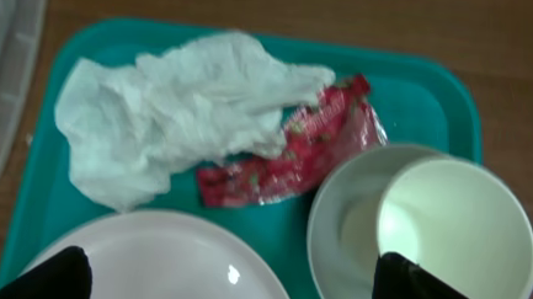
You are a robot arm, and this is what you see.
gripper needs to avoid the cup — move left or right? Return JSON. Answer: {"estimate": "left"}
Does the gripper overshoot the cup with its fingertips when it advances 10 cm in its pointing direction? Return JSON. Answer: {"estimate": true}
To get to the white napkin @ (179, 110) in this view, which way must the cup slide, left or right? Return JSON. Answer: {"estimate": "left"}
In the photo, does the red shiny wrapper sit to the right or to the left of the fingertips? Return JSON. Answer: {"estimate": "right"}
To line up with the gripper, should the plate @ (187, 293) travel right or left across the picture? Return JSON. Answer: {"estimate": "right"}
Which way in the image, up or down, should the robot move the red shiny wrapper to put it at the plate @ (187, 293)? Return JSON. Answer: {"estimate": "down"}
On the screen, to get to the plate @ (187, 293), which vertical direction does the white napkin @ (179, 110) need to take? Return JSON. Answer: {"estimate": "down"}
